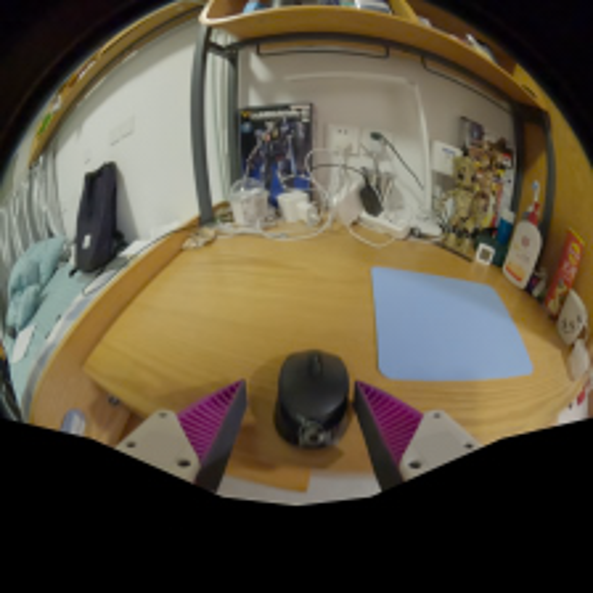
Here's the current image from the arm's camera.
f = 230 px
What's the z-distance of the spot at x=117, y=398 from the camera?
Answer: 17.8cm
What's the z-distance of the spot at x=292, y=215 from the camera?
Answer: 52.6cm
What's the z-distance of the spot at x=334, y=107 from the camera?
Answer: 45.4cm
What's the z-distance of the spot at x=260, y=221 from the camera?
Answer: 49.6cm
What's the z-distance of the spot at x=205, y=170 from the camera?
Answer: 42.4cm
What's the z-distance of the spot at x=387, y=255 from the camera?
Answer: 40.6cm
